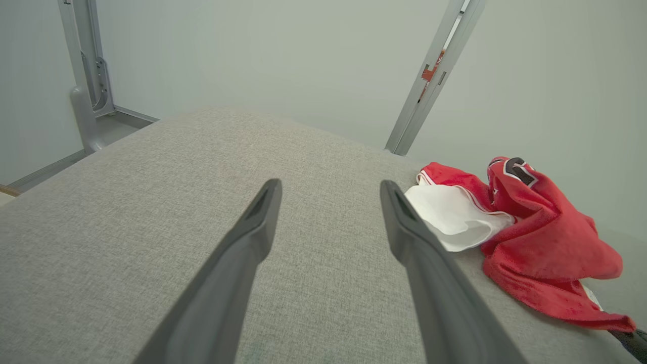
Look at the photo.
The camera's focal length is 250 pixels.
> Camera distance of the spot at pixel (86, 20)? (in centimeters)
Measured from the camera, the spot at pixel (86, 20) is 71.0 centimeters away.
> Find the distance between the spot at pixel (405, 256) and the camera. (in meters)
Relative to the camera, the spot at pixel (405, 256) sits at a depth of 0.079 meters.
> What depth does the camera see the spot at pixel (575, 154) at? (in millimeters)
The spot at pixel (575, 154) appears at a camera distance of 688 millimeters.
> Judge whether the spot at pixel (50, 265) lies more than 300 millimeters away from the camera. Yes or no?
No.
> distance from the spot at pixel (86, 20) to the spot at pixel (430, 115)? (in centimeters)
The distance of the spot at pixel (86, 20) from the spot at pixel (430, 115) is about 108.1 centimeters.
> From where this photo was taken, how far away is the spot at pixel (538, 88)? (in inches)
The spot at pixel (538, 88) is at a depth of 24.5 inches.
